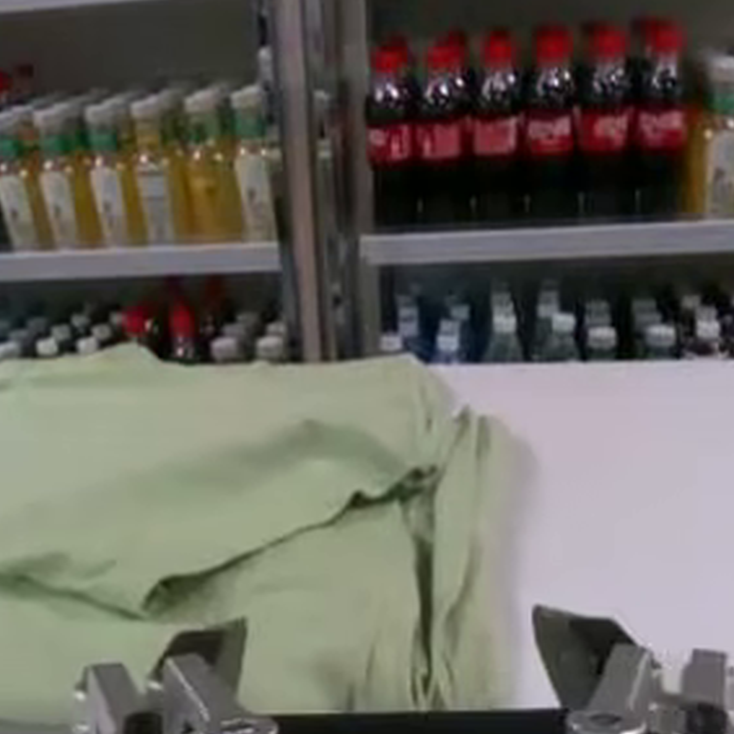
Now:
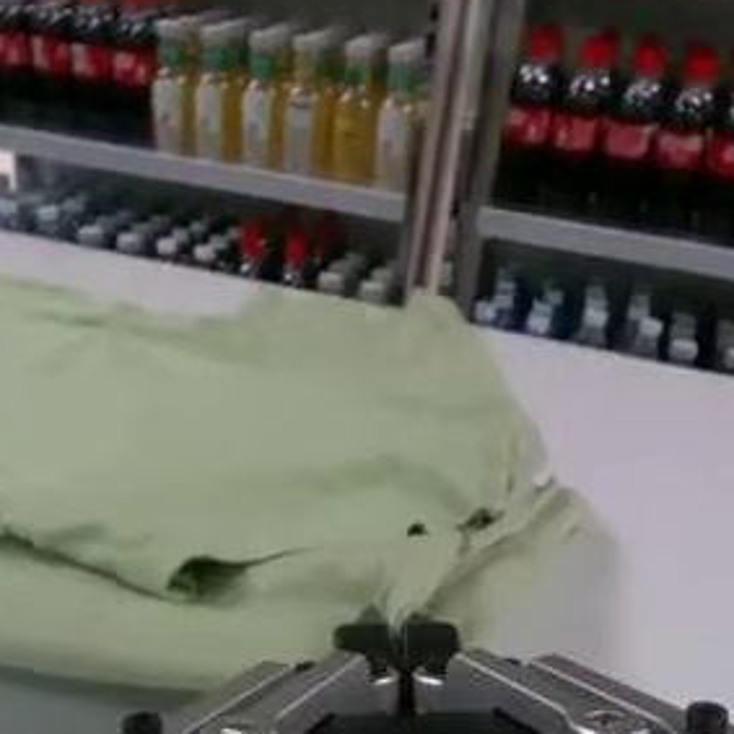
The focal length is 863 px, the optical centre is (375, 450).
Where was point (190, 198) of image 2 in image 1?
[63, 293]
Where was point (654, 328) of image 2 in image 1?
[568, 322]
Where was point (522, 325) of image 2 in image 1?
[432, 349]
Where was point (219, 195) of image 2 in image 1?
[92, 284]
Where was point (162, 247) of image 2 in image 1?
[42, 348]
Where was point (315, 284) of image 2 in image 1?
[209, 354]
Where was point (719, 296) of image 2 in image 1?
[626, 276]
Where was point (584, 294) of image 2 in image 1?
[490, 303]
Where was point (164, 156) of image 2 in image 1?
[24, 255]
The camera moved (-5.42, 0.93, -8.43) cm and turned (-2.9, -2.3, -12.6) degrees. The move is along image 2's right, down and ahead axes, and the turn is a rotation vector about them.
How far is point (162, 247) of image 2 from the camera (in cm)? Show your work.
Same point in image 1: (42, 348)
Lens distortion: small
With the camera's turn undone = (42, 348) rotated by (2.9, 2.3, 12.6) degrees = (113, 239)
Shift in x = 113 - 162 = -49 px
Pixels from centre = 113 - 375 = -262 px
Depth = (focal length · move right - pixels from centre · move ahead) / shift = (863 · (-5.42) - (-262) · (-8.43)) / (-49) = (-4677.46 - 2208.66) / (-49) = -6886.12 / (-49) = 140.5 cm
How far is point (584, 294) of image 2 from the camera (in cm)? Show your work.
Same point in image 1: (490, 303)
Lens distortion: small
With the camera's turn undone = (490, 303) rotated by (2.9, 2.3, 12.6) degrees = (561, 290)
Shift in x = 561 - 584 = -23 px
Pixels from centre = 561 - 375 = 186 px
Depth = (focal length · move right - pixels from centre · move ahead) / shift = (863 · (-5.42) - 186 · (-8.43)) / (-23) = (-4677.46 - (-1567.98)) / (-23) = -3109.48 / (-23) = 135.2 cm
